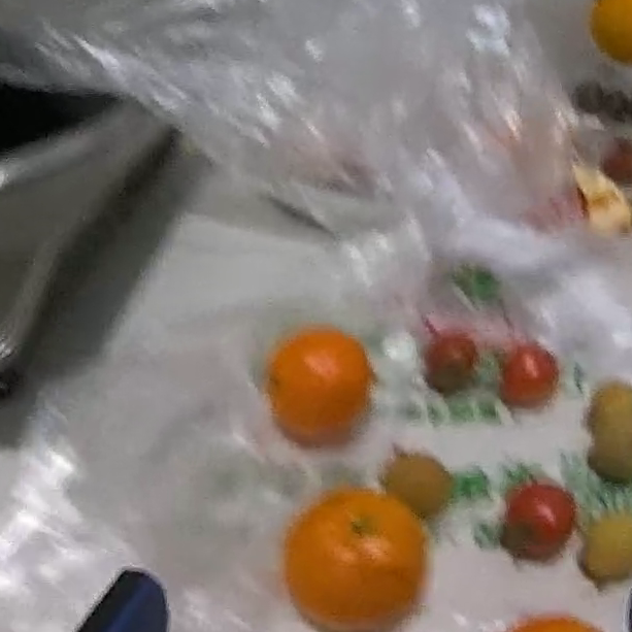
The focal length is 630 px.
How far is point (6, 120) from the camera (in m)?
0.301
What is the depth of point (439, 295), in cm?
30.1
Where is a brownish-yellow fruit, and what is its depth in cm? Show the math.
Position in the image: (411, 477)
Opposite edges: (390, 459), (448, 503)
Apparent size = √((448 − 390)² + (503 − 459)²) = 73 px
Physical size ≈ 2.6 cm
Depth = focal length × physical size / apparent size = 630 × 2.6 / 73 = 22.4 cm
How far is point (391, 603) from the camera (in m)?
0.174
